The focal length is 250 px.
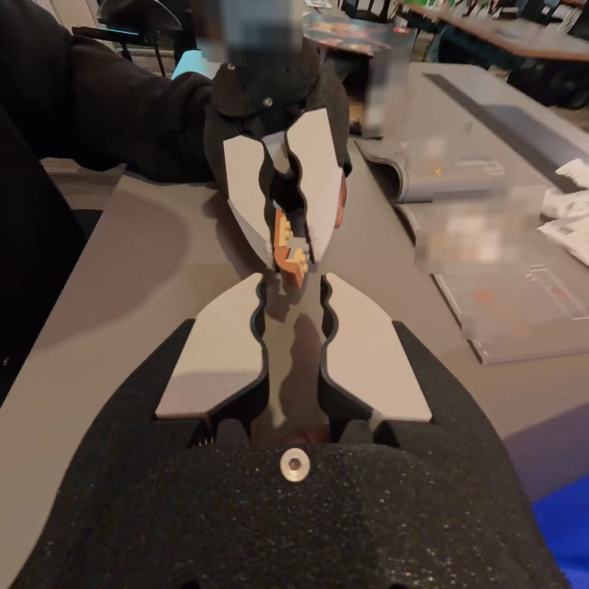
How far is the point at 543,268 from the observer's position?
24.4 centimetres

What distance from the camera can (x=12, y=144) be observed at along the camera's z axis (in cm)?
18.3

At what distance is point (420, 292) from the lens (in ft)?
0.723

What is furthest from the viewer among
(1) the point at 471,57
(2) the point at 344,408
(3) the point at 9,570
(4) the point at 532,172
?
(1) the point at 471,57

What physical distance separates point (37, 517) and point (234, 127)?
0.241 meters

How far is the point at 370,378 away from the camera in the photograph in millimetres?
72

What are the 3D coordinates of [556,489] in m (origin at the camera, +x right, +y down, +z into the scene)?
(0.153, 0.114, 0.144)

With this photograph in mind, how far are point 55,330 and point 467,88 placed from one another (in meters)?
0.829

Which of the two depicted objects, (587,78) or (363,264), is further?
(587,78)

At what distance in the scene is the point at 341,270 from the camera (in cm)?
22.9

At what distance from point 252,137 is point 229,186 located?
0.036 meters

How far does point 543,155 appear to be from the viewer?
0.387 meters

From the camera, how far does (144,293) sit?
201 mm

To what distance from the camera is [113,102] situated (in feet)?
0.827

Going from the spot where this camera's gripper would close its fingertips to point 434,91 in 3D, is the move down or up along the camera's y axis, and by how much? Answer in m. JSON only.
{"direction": "up", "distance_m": 0.426}

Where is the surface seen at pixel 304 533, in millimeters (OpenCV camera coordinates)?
(2, 40, 41)

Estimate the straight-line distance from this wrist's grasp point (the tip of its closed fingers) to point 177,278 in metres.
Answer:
0.122

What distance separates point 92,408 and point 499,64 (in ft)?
9.266

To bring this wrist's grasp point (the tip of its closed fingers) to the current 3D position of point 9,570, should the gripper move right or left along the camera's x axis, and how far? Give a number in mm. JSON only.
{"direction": "left", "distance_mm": 130}

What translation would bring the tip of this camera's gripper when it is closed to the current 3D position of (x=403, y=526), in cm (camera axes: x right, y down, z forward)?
(1.9, 4.9, -10.2)

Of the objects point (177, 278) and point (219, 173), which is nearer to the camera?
point (219, 173)

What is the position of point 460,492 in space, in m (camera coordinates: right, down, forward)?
(0.031, 0.037, 0.046)

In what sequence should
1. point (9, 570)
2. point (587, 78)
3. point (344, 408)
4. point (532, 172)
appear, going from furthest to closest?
1. point (587, 78)
2. point (532, 172)
3. point (9, 570)
4. point (344, 408)

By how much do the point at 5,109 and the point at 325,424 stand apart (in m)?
0.385

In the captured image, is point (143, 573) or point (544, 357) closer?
point (143, 573)

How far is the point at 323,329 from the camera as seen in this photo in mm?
113

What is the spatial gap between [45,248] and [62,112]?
16.6 centimetres
